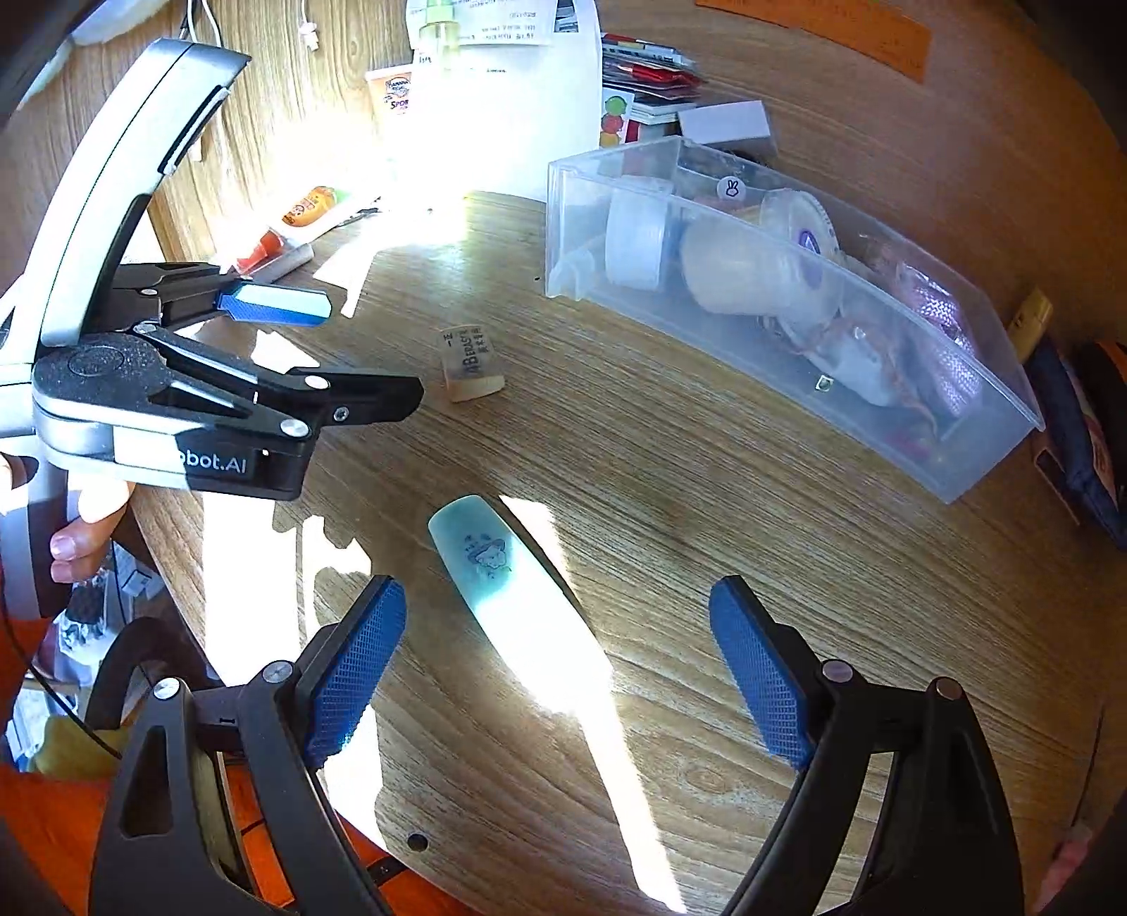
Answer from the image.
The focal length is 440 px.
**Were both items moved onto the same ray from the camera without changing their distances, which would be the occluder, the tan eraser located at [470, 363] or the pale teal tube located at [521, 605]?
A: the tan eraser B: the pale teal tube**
B: the pale teal tube

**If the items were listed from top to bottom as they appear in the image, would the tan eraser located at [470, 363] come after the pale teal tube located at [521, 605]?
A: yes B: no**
B: no

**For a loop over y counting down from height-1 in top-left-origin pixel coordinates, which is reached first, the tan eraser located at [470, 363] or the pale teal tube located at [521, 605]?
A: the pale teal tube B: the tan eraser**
A: the pale teal tube

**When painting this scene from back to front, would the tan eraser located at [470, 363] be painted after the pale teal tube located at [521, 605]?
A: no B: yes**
A: no

